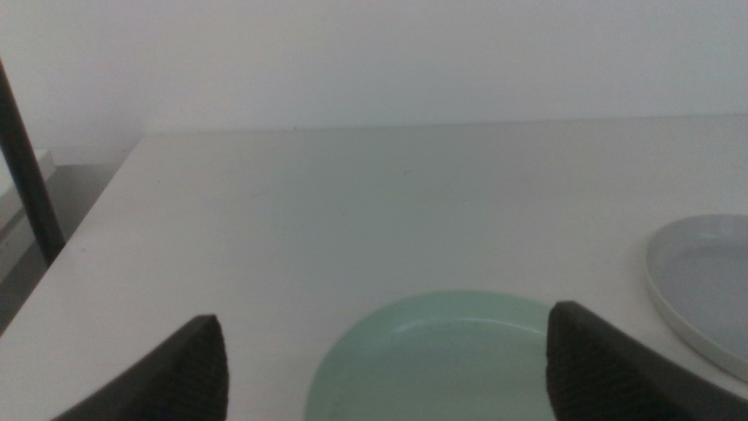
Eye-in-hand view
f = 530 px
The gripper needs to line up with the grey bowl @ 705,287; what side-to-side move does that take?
0.225 m to the right
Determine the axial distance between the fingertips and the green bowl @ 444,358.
0.160 m
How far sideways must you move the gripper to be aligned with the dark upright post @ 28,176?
0.272 m to the left
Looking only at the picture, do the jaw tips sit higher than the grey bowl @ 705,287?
no
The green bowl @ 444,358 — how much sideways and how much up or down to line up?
0.038 m to the right and 0.121 m down
